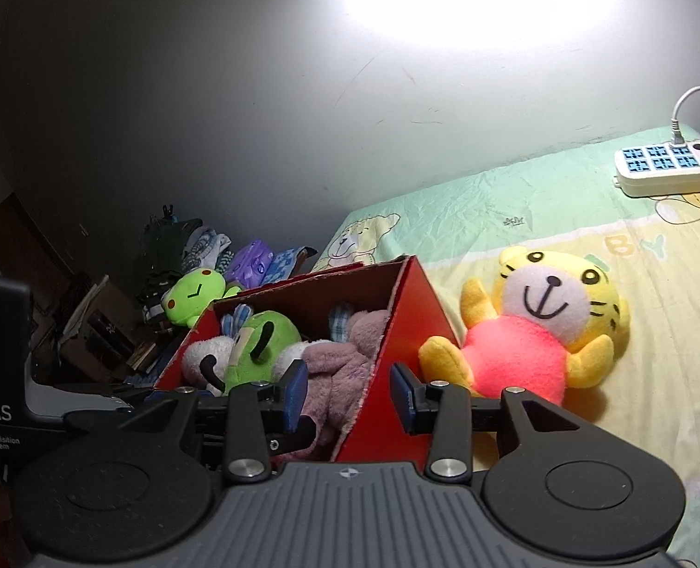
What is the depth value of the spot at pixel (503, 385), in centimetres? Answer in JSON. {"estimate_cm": 21.6}
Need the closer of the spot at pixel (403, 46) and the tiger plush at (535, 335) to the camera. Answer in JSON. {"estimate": "tiger plush at (535, 335)"}
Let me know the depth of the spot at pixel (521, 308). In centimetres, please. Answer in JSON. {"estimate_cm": 23.9}
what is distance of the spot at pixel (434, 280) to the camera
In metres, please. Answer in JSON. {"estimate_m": 0.439}
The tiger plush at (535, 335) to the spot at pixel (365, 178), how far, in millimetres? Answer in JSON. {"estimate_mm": 559}
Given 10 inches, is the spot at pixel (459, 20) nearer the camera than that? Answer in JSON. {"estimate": false}
